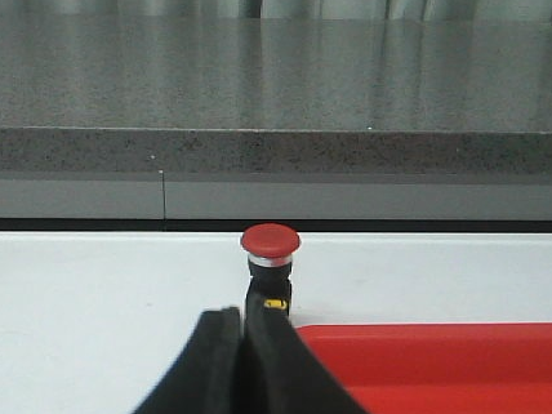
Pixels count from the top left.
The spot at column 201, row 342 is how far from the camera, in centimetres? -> Around 10.7 centimetres.
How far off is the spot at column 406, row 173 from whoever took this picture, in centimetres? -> That's 55.7 centimetres.
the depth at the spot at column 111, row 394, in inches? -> 14.7 inches from the camera.
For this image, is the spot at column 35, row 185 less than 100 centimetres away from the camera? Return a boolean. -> true
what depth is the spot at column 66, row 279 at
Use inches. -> Roughly 19.1 inches from the viewpoint.
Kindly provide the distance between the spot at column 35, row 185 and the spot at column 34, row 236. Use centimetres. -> Somewhere around 4.5 centimetres.
